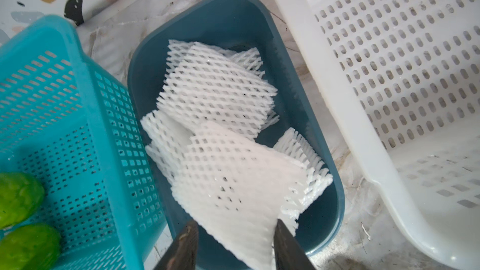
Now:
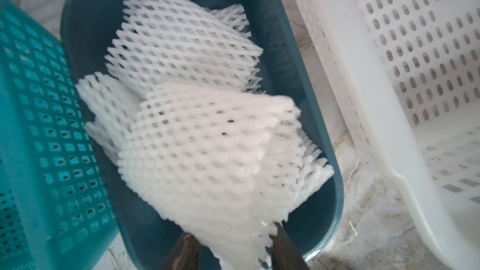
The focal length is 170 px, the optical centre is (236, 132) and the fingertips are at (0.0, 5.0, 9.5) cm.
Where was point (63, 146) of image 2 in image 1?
[128, 162]
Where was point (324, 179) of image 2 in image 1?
[325, 186]
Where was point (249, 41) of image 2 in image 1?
[267, 84]
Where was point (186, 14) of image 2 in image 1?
[218, 65]
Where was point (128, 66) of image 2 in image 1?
[176, 106]
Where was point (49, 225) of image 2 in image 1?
[130, 215]
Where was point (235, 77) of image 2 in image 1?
[259, 112]
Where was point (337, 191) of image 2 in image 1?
[339, 195]
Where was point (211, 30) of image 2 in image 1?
[239, 77]
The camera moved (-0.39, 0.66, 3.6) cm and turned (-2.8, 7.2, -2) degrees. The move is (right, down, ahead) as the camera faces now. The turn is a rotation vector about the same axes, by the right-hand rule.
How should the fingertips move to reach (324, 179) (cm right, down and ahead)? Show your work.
Match in image 1: (325, 186)
Lens distortion: small
Corrected for the turn = (325, 186) rotated by (2.8, -7.2, 2) degrees = (297, 177)
Disparity in x = 297 − 324 = -27 px
Pixels from centre = 297 − 236 = 61 px
Depth = (focal length × move right − pixels from centre × move ahead) / disparity = (170 × (-0.39) − 61 × 3.6) / (-27) = (-66.3 − 219.6) / (-27) = -285.9 / (-27) = 10.6 cm
Right of the camera = (x − centre x) × depth / focal length = (324 − 236) × 10.6 / 170 = 5.5 cm
Down from the camera = (y − centre y) × depth / focal length = (179 − 132) × 10.6 / 170 = 2.9 cm
Offset = (right, down, depth) − fingertips = (5.5, 2.9, 10.6) − (0.0, 5.0, 9.5) = (5.5, -2.1, 1.1) cm
Between the fingers? no
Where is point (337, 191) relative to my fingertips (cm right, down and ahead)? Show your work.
Match in image 1: (339, 195)
Lens distortion: small
Corrected for the turn = (339, 195) rotated by (2.8, -7.2, 2) degrees = (308, 185)
Disparity in x = 308 − 337 = -29 px
Pixels from centre = 308 − 236 = 72 px
Depth = (focal length × move right − pixels from centre × move ahead) / disparity = (170 × (-0.39) − 72 × 3.6) / (-29) = (-66.3 − 259.2) / (-29) = -325.5 / (-29) = 11.2 cm
Right of the camera ≈ 6.7 cm
Down from the camera ≈ 3.6 cm
Offset = (right, down, depth) − fingertips = (6.7, 3.6, 11.2) − (0.0, 5.0, 9.5) = (6.7, -1.4, 1.7) cm
Between the fingers? no
